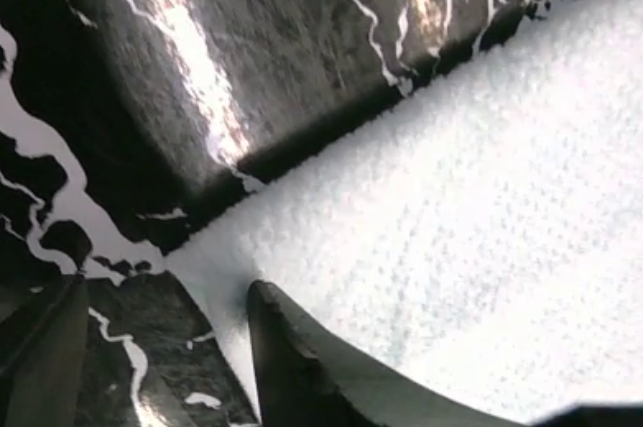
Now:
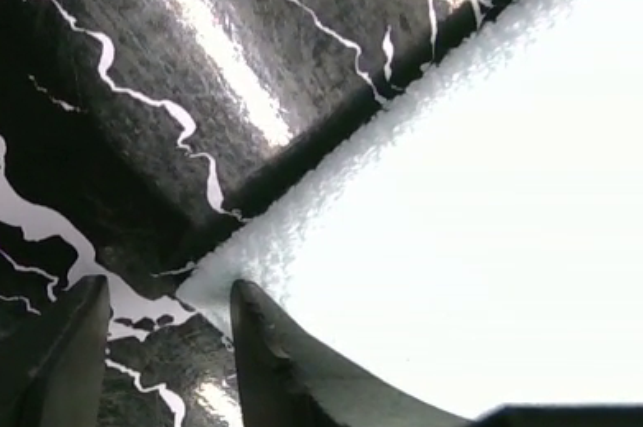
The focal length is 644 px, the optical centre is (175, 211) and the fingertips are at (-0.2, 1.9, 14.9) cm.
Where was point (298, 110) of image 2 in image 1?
[308, 70]
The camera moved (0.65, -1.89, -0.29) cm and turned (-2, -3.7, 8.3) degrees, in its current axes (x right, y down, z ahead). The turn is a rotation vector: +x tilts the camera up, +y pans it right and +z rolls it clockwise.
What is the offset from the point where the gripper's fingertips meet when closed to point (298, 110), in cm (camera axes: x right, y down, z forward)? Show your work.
Same point in image 1: (308, 70)
Lens distortion: small
Corrected for the turn = (308, 70) rotated by (2, 3.7, -8.3) degrees = (329, 23)
Disparity in y = 23 - 110 = -87 px
Pixels from centre = 23 - 211 = -188 px
Depth = (focal length * move down - pixels from centre * move ahead) / disparity = (644 * (-1.89) - (-188) * (-0.29)) / (-87) = (-1217.16 - 54.52) / (-87) = -1271.68 / (-87) = 14.6 cm
Right of the camera = (x - centre x) * depth / focal length = (298 - 175) * 14.6 / 644 = 2.8 cm
Down from the camera = (y - centre y) * depth / focal length = (110 - 211) * 14.6 / 644 = -2.3 cm
From the fingertips = (right, down, depth) - fingertips = (2.8, -2.3, 14.6) - (-0.2, 1.9, 14.9) = (3.0, -4.2, -0.3) cm
Between the fingers? no
